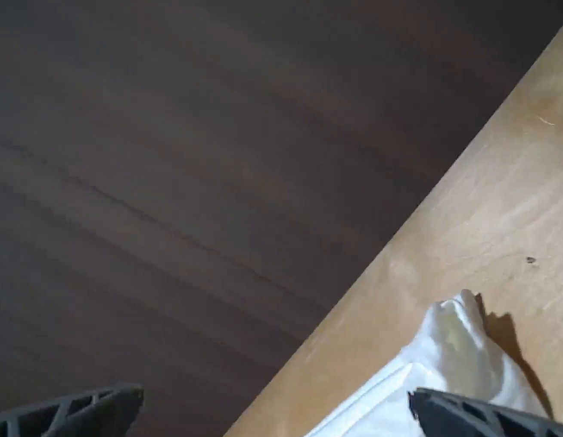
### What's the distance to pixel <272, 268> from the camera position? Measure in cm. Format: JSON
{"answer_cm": 116.9}

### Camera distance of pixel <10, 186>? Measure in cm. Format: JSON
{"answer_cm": 119.6}

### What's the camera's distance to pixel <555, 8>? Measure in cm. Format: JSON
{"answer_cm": 72.9}

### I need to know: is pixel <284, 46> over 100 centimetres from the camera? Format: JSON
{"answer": false}

